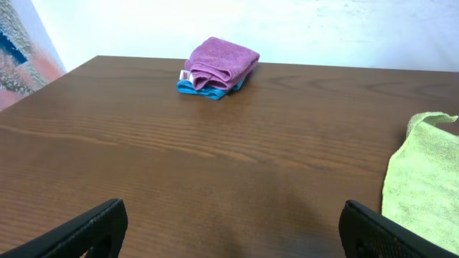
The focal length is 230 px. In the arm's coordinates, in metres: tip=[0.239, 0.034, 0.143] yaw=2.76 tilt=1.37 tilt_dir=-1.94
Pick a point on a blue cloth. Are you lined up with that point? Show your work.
Blue cloth: at (214, 93)
Going straight down, the gripper lands: below the image
Error right in the image ≈ -0.039 m
Error up in the image ≈ 0.355 m
Image right, in the arm's axes = (cos(yaw), sin(yaw)) = (cos(2.76), sin(2.76)) = (-0.928, 0.372)
Image up, in the arm's axes = (-sin(yaw), cos(yaw)) = (-0.372, -0.928)
Move = error right · image right + error up · image up = -0.039 · (-0.928, 0.372) + 0.355 · (-0.372, -0.928) = (-0.096, -0.344) m
New position = tip + move = (0.239, 0.034) + (-0.096, -0.344) = (0.143, -0.310) m
Distance to move = √((-0.096)² + (-0.344)²) = 0.357 m
Lined up (within 0.02 m)? 0.357 ≥ 0.02, so no
